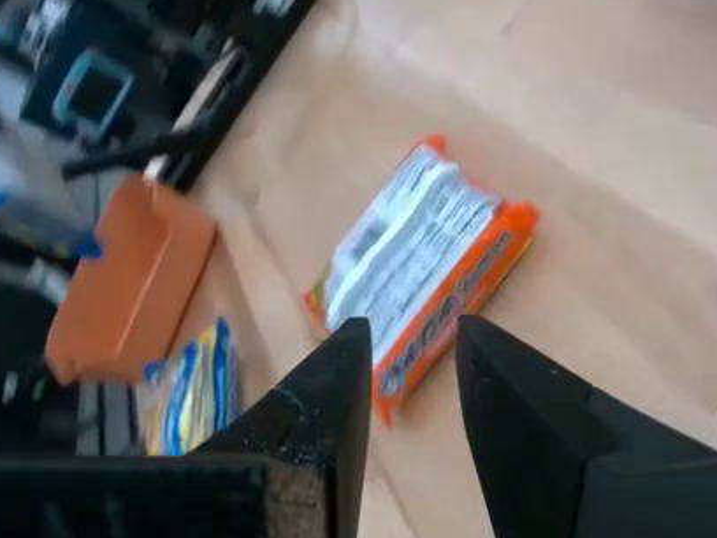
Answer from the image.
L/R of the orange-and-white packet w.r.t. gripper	right
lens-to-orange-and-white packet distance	0.31 m
